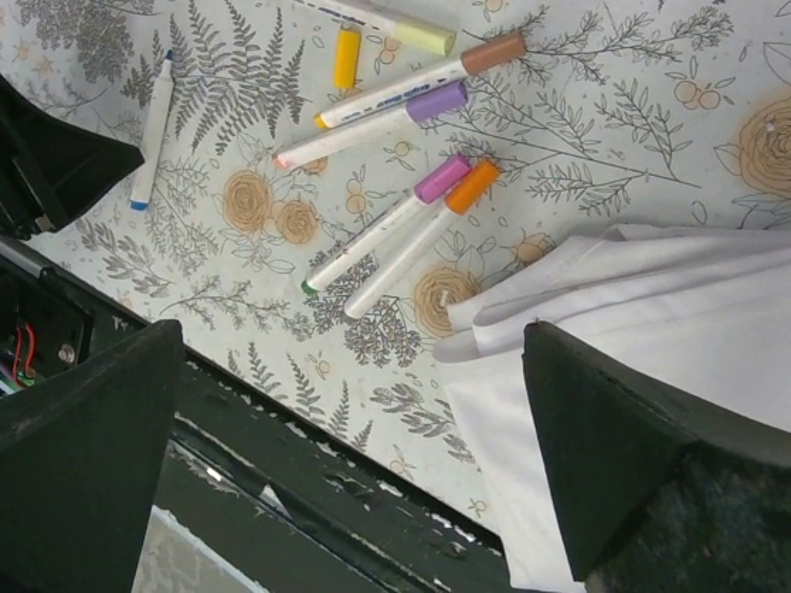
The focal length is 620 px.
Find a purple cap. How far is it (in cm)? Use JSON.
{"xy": [444, 178], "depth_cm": 32.2}
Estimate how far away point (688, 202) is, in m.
0.28
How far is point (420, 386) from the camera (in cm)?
35.0
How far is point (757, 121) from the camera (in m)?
0.26
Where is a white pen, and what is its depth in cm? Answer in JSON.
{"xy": [163, 85], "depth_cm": 41.2}
